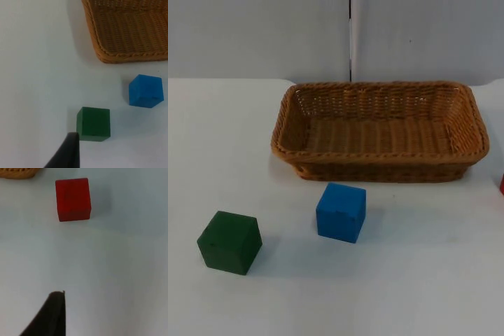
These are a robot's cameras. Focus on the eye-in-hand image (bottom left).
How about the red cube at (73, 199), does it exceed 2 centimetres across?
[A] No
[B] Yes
[B] Yes

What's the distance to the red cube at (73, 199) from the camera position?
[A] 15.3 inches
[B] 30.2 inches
[A] 15.3 inches

